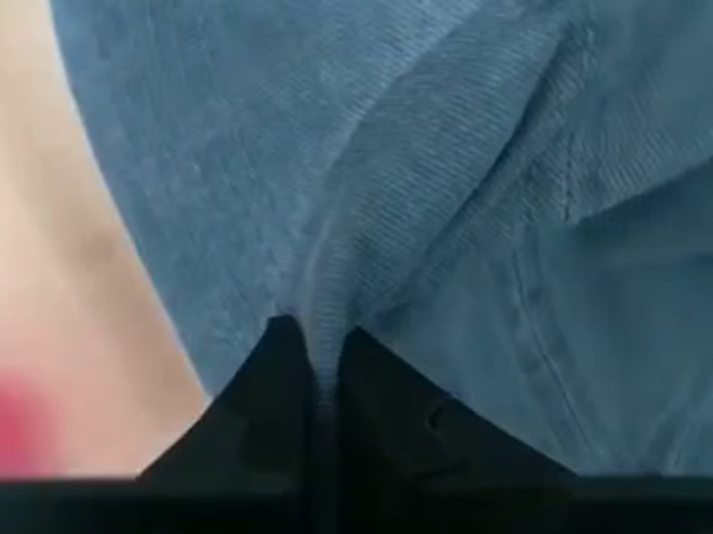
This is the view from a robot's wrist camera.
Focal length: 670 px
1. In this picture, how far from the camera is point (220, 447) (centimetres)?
Approx. 6cm.
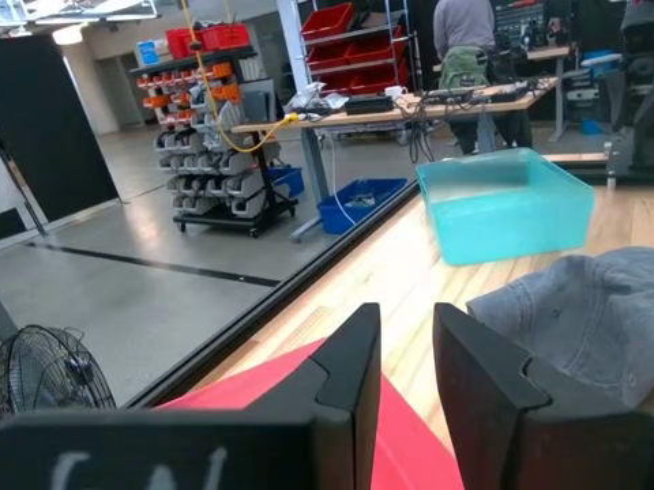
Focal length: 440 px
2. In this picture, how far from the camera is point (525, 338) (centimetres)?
Approx. 34cm.
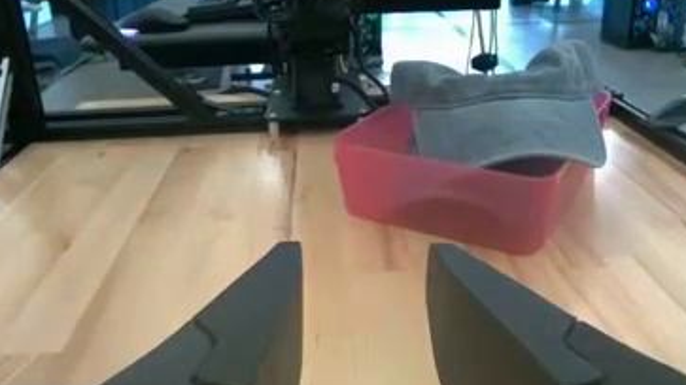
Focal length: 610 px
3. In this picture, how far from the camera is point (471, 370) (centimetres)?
Approx. 9cm.
